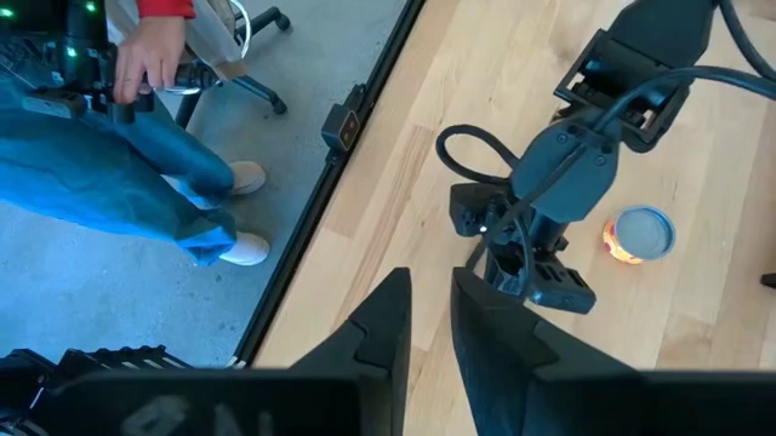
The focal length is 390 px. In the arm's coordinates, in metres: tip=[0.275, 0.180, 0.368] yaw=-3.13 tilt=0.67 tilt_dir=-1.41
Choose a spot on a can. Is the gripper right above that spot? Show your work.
Can: pixel (639, 231)
Spot straight below the gripper: (431, 325)
Error right in the image ≈ 0.239 m
Error up in the image ≈ 0.100 m
Image right, in the arm's axes = (cos(yaw), sin(yaw)) = (cos(-3.13), sin(-3.13)) = (-1.000, -0.012)
Image up, in the arm's axes = (-sin(yaw), cos(yaw)) = (0.012, -1.000)
Move = error right * image right + error up * image up = 0.239 * (-1.000, -0.012) + 0.100 * (0.012, -1.000) = (-0.238, -0.103) m
Target = tip + move = (0.275, 0.180) + (-0.238, -0.103) = (0.037, 0.077) m
Length of the move = sqrt((-0.238)^2 + (-0.103)^2) = 0.259 m
Lined up (within 0.02 m)? 0.259 >= 0.02, so no
